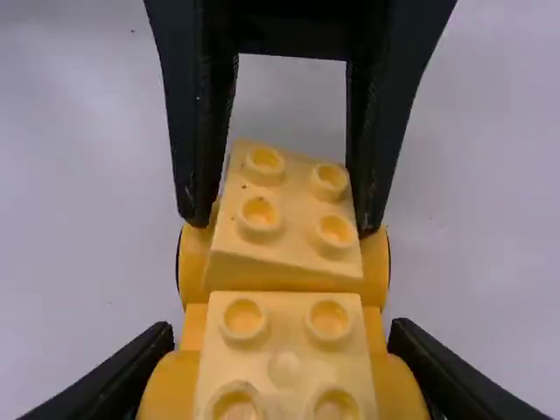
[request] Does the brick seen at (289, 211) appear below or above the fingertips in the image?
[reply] Above.
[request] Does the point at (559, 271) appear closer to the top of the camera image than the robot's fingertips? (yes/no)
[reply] Yes.
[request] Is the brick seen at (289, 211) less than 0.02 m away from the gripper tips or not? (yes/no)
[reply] No.
